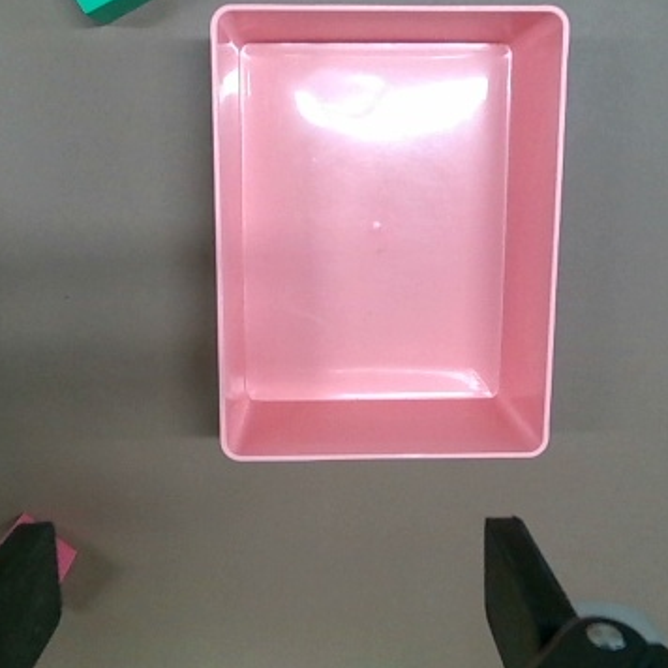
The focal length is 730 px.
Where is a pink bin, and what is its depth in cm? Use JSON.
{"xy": [226, 224], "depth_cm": 53.4}
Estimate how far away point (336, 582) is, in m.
0.660
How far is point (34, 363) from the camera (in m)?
0.619
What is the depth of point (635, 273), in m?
0.615
